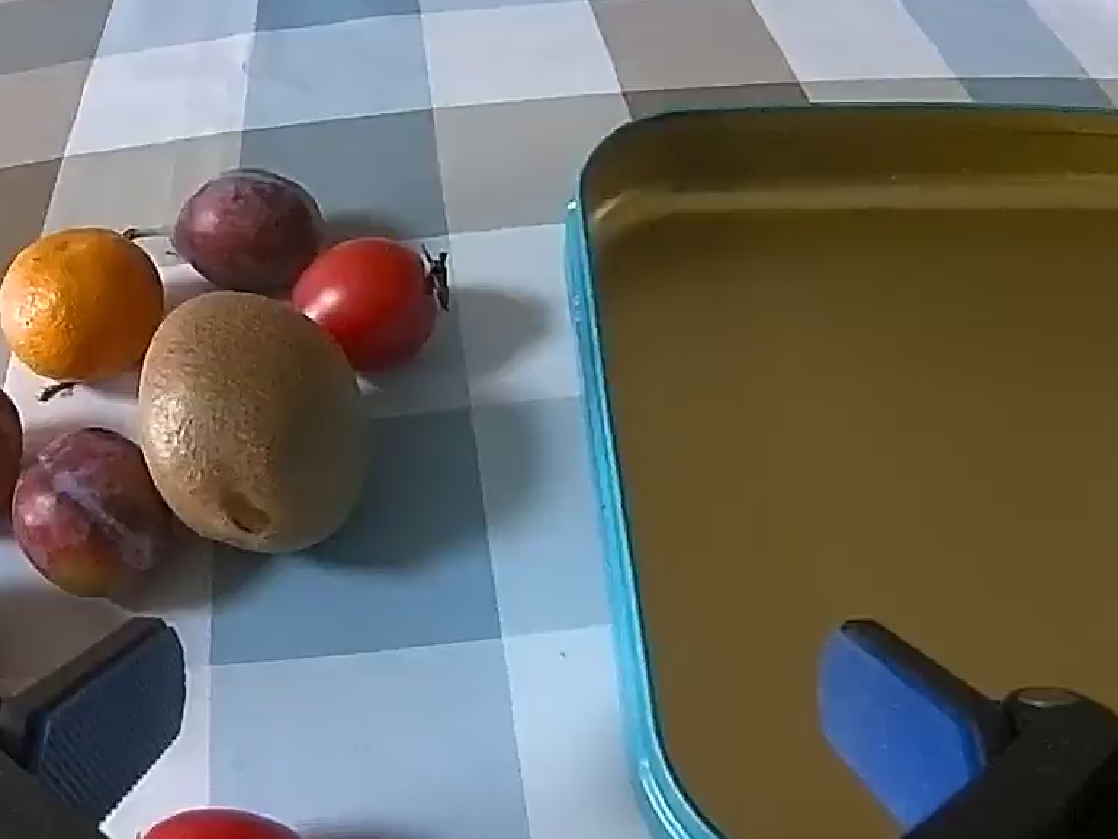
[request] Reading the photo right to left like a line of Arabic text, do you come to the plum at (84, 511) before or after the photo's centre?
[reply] after
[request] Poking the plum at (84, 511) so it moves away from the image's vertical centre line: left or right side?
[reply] right
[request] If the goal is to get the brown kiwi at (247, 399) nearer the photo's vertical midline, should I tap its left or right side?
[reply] left
